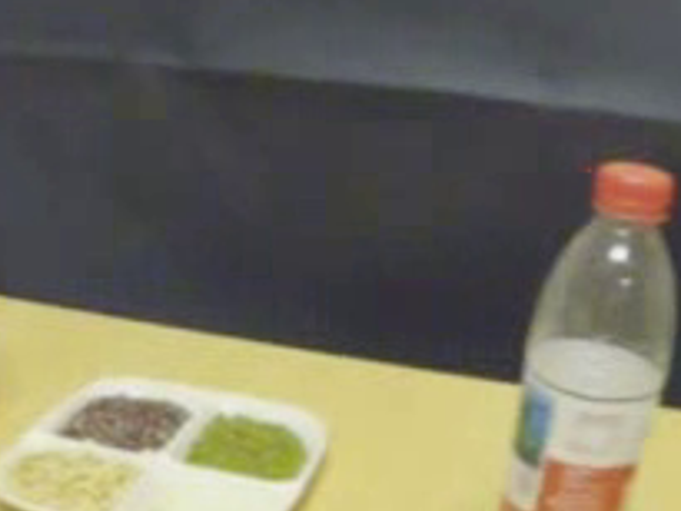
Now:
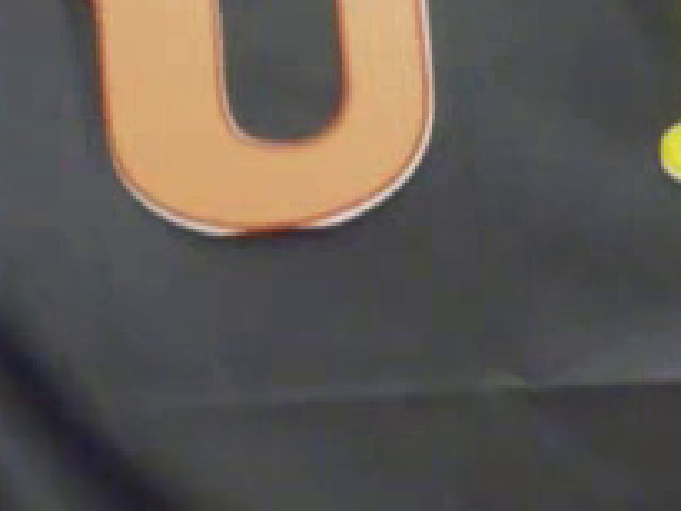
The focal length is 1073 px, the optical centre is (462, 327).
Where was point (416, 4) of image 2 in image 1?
out of view
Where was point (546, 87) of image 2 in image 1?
out of view
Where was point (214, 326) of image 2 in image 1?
out of view
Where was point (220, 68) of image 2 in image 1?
out of view
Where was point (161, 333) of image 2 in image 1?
out of view
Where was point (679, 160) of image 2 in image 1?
out of view
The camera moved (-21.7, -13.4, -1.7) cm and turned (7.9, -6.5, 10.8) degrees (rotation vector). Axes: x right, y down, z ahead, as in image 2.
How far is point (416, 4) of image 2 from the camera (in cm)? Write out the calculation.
Same point in image 1: out of view, so can't triangulate
Estimated depth ≈ 80.9 cm
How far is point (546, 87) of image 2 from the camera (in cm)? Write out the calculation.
Same point in image 1: out of view, so can't triangulate
Estimated depth ≈ 81.5 cm
